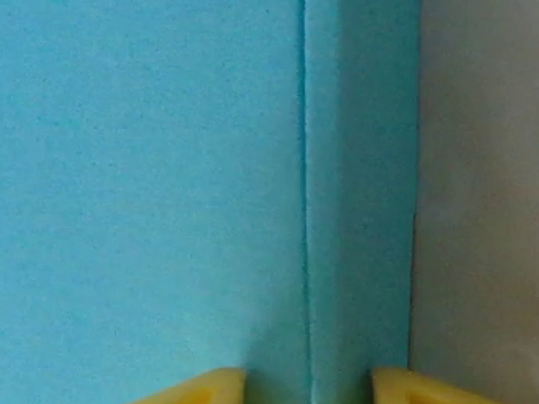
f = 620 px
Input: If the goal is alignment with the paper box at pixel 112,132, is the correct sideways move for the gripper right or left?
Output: left
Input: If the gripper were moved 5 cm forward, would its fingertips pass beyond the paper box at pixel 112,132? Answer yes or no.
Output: yes
